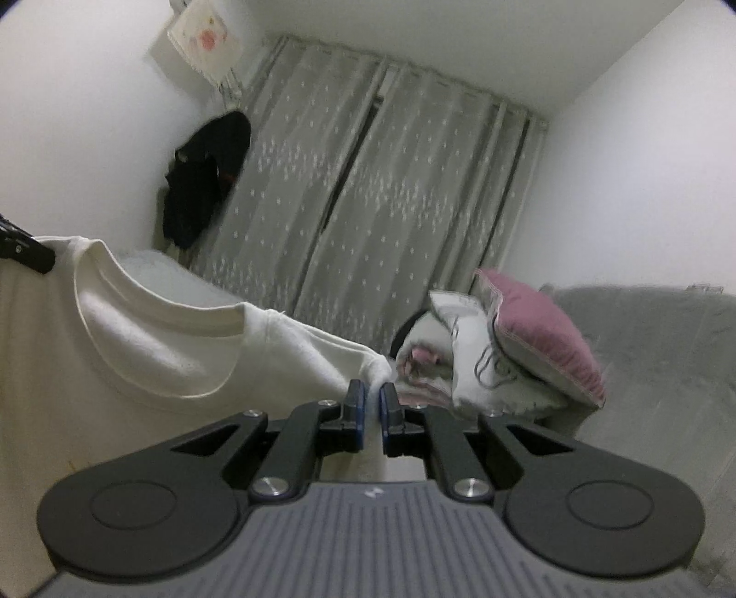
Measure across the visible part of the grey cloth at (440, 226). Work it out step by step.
Real size: about 124.8 cm
Opposite edges: (345, 184), (500, 253)
Apparent size = sqrt((500 - 345)^2 + (253 - 184)^2) = 170 px
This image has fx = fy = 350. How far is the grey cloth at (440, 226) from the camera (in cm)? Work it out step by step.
Depth = focal length * real size / apparent size = 350 * 124.8 / 170 = 256.9 cm
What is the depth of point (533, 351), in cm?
73.4
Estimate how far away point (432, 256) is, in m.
2.44
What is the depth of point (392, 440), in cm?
9.3
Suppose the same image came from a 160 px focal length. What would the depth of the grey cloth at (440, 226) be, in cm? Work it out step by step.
Depth = focal length * real size / apparent size = 160 * 124.8 / 170 = 117.5 cm
